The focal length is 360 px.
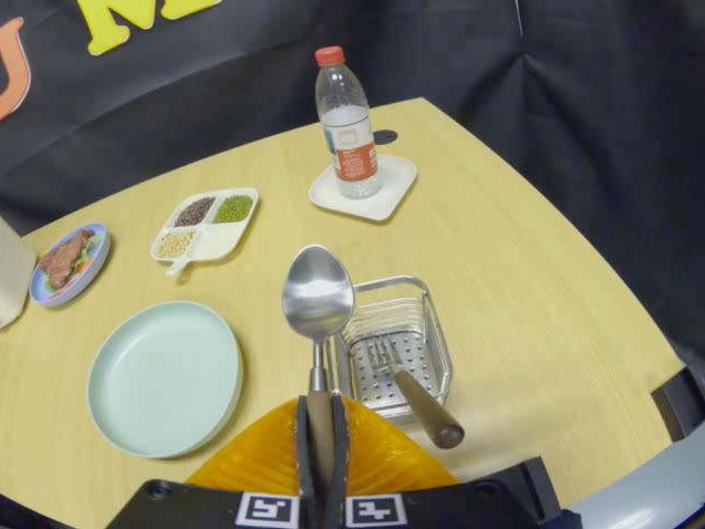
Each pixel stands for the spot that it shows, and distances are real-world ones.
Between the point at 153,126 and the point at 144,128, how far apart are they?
2.4cm

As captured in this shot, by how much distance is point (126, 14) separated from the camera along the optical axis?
469 millimetres

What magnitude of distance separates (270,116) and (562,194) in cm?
82.3

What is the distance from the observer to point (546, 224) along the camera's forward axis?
381 mm

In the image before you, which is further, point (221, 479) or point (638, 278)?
point (638, 278)

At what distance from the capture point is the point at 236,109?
73.4 cm

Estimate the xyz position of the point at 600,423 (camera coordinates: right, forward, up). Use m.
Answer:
(0.199, 0.202, -0.149)

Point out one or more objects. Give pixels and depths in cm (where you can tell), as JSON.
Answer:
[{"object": "water bottle", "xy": [346, 126]}, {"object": "pale green plate", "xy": [165, 379], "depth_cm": 31.5}, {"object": "fork", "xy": [415, 390]}, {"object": "wire cutlery holder", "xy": [396, 345]}, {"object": "metal spoon", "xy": [318, 296]}, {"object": "wooden table", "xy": [535, 324], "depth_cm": 28.9}]

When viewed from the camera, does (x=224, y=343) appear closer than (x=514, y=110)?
Yes

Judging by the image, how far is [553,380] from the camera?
245 mm

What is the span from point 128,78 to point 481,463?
0.97 metres

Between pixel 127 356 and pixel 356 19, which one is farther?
pixel 356 19

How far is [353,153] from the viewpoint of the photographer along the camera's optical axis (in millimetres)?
410

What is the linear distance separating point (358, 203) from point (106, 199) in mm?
625

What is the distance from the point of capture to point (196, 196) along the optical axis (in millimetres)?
549

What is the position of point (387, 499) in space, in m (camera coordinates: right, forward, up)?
(0.009, 0.065, -0.064)

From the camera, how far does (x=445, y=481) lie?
0.08m

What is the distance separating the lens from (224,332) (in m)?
0.33
